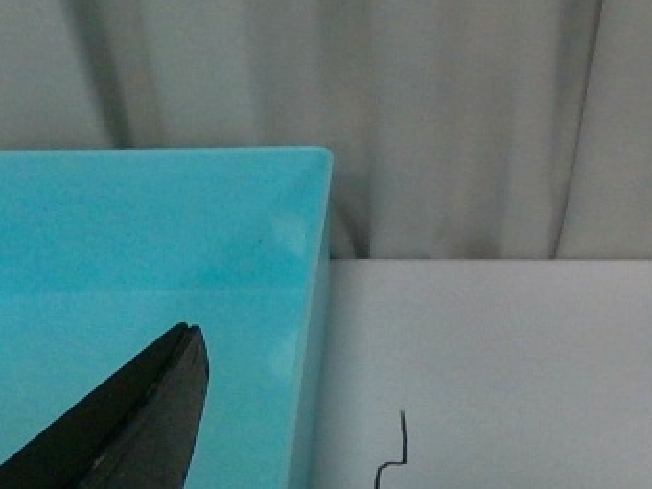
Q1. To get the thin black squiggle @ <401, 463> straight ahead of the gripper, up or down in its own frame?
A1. down

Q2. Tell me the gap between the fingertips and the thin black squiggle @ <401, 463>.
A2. 31.6 cm

